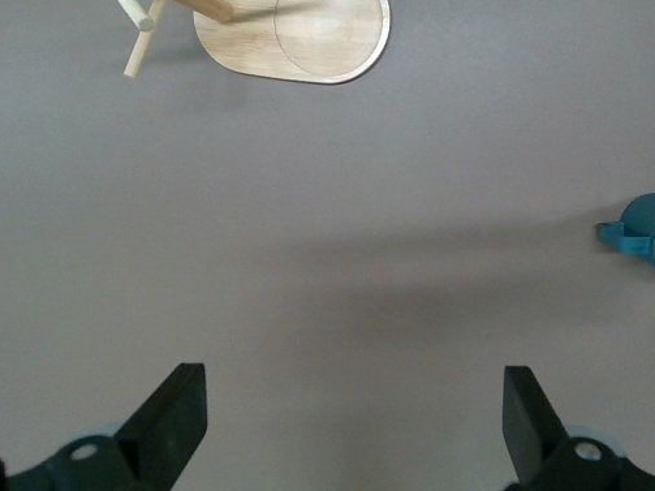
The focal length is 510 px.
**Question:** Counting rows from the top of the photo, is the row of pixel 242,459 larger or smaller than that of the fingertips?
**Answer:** larger

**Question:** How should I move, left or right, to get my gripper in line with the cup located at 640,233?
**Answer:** right

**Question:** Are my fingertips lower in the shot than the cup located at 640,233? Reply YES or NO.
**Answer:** YES

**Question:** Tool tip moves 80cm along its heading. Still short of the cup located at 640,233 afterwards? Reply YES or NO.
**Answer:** NO

